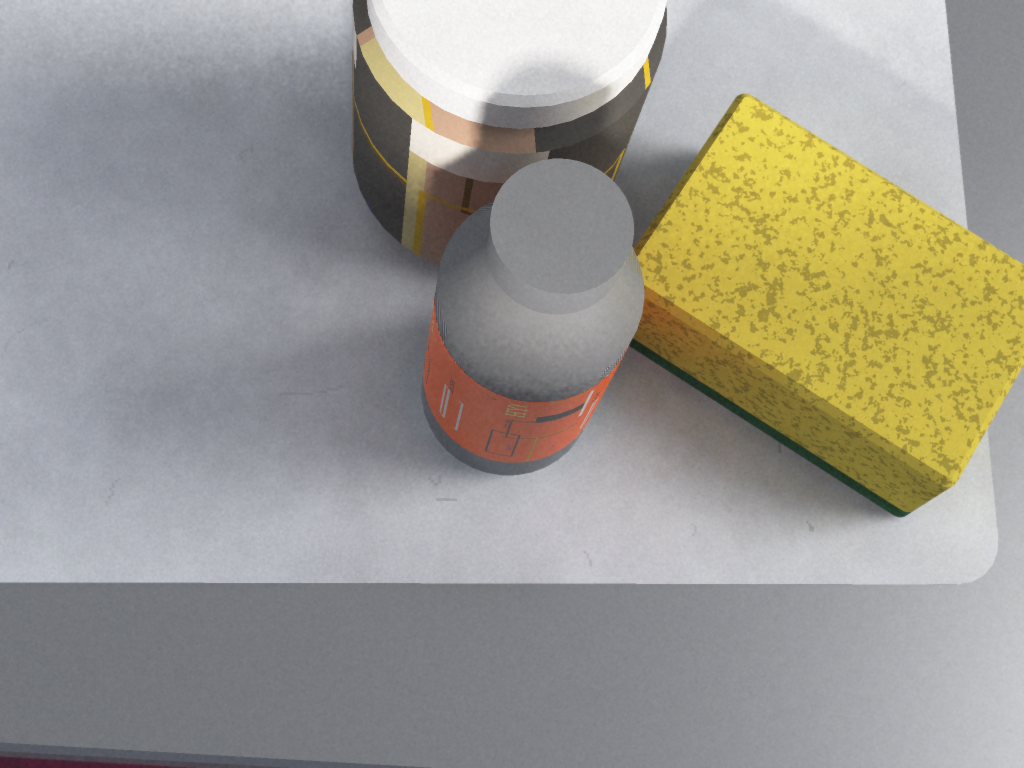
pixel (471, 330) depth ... 36.3cm
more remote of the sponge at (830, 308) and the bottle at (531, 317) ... the sponge
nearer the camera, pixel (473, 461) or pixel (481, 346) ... pixel (481, 346)
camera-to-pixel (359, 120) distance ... 42.4cm
